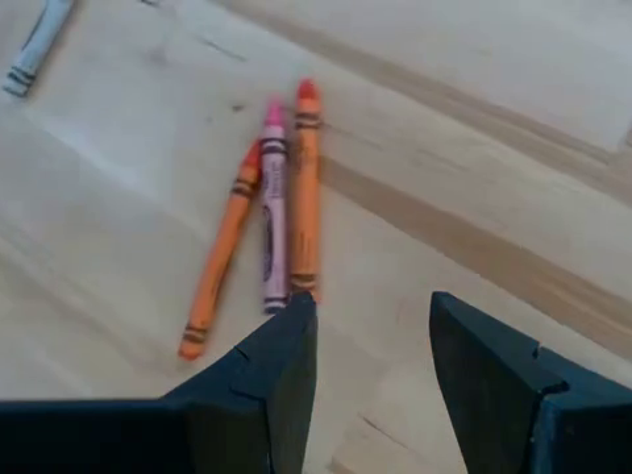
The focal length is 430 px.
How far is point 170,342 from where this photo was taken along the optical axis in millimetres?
183

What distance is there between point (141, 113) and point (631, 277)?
20.3 centimetres

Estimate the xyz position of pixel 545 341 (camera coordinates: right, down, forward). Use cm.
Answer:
(7.7, 3.5, 13.8)

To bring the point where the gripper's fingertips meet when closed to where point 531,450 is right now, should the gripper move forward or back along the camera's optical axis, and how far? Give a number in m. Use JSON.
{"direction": "back", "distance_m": 0.049}

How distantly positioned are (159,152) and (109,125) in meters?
0.03

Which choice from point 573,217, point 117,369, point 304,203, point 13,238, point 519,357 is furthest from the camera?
point 13,238

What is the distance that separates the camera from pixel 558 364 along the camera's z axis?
6.6 centimetres

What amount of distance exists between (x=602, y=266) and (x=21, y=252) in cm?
24.8

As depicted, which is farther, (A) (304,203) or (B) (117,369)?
(B) (117,369)

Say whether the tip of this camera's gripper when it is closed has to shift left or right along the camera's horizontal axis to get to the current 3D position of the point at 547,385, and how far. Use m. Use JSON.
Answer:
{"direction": "right", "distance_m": 0.017}

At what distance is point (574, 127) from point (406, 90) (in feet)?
0.20

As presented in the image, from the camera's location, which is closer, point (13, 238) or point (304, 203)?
point (304, 203)

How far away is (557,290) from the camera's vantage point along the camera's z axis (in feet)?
0.45

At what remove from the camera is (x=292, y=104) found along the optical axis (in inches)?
6.80

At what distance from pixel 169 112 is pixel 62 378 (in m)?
0.13

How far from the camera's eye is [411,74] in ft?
0.52

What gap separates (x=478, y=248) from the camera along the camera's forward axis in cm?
14.7

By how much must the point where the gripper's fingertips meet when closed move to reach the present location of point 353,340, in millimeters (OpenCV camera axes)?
(-3, 20, 50)

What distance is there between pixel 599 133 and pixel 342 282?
0.10 meters

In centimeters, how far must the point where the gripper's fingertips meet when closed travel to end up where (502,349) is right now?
4.0

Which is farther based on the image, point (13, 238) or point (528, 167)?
point (13, 238)

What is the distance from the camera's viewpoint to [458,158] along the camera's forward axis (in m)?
0.15

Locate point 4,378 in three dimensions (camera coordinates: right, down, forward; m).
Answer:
(-0.148, 0.067, 0.209)

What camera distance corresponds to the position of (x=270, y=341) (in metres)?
0.08

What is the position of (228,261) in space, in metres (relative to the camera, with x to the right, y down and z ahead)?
(-0.035, 0.010, 0.174)

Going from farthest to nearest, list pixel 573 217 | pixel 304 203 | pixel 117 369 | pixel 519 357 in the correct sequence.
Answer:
pixel 117 369 > pixel 304 203 > pixel 573 217 > pixel 519 357

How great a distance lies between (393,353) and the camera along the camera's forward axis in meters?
0.15
